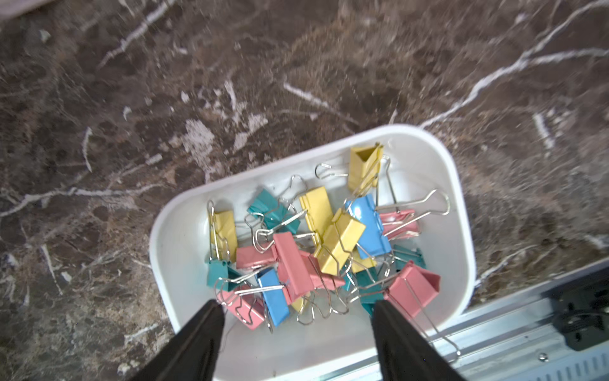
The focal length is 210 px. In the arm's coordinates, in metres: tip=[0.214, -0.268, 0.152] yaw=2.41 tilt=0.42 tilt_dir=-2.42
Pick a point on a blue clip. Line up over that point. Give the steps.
Blue clip: at (373, 241)
Going straight down, the gripper lands at: (292, 245)
Offset right in the picture ≈ 0.071 m
Offset up in the picture ≈ 0.003 m
Picture right, in the arm's axes = (cos(yaw), sin(yaw)) = (cos(2.41), sin(2.41)) = (-0.744, 0.668)
Picture up, in the arm's axes = (-sin(yaw), cos(yaw)) = (-0.668, -0.744)
Move = offset right × picture right + offset up × picture up = 0.071 × (-0.744, 0.668) + 0.003 × (-0.668, -0.744) = (-0.055, 0.045) m
Target = tip + move = (0.214, -0.268) + (-0.055, 0.045) = (0.159, -0.223) m
Distance to move = √((-0.055)² + 0.045²) = 0.071 m
Lined up already (within 0.02 m)? 0.071 ≥ 0.02, so no
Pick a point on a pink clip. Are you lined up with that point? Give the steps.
Pink clip: at (423, 281)
Going straight down, the gripper lands at: (292, 245)
Offset right in the picture ≈ 0.102 m
Offset up in the picture ≈ -0.021 m
Picture right, in the arm's axes = (cos(yaw), sin(yaw)) = (cos(2.41), sin(2.41)) = (-0.744, 0.668)
Picture up, in the arm's axes = (-sin(yaw), cos(yaw)) = (-0.668, -0.744)
Move = offset right × picture right + offset up × picture up = 0.102 × (-0.744, 0.668) + (-0.021) × (-0.668, -0.744) = (-0.062, 0.084) m
Target = tip + move = (0.214, -0.268) + (-0.062, 0.084) = (0.152, -0.184) m
Distance to move = √((-0.062)² + 0.084²) = 0.104 m
Lined up (within 0.02 m)? 0.104 ≥ 0.02, so no
